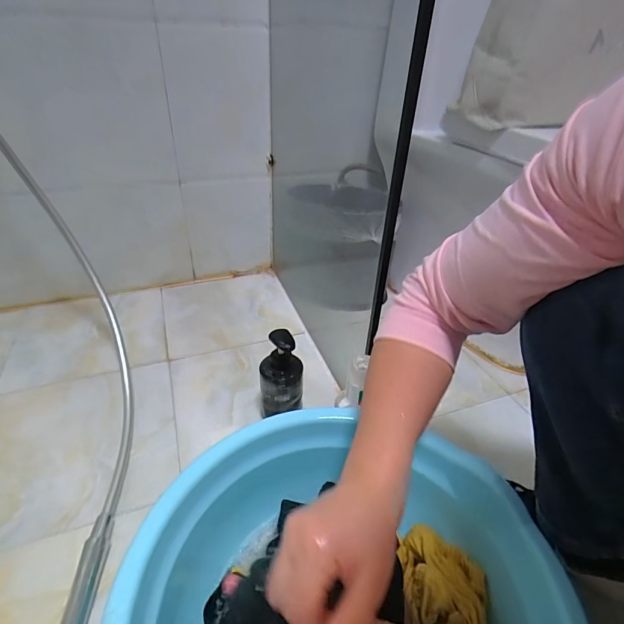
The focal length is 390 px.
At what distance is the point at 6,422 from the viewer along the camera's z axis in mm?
649

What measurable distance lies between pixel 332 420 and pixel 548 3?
649 millimetres

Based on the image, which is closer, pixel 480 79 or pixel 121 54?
pixel 480 79

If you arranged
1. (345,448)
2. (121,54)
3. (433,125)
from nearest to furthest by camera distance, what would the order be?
(345,448) → (121,54) → (433,125)

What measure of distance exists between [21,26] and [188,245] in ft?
1.540

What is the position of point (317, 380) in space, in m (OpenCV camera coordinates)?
(0.011, 0.129, 0.728)

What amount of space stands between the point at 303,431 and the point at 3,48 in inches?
33.43

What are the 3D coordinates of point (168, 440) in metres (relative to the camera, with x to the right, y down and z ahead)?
(-0.236, 0.212, 0.634)

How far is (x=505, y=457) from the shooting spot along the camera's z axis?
609 millimetres

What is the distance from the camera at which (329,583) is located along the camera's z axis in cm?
24.4

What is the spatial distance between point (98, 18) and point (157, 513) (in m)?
0.723

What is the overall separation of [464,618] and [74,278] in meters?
0.970

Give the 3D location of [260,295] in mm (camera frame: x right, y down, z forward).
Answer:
(-129, -41, 957)

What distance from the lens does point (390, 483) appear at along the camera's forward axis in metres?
0.300

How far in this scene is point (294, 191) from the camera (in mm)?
858

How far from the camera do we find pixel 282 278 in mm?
1011

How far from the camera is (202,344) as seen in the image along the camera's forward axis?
2.653 ft

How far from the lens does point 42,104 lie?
81.4 centimetres

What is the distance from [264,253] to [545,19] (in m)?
0.704

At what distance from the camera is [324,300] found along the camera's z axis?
37.10 inches

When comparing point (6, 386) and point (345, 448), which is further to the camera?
point (6, 386)

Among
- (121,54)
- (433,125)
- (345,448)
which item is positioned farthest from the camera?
(433,125)
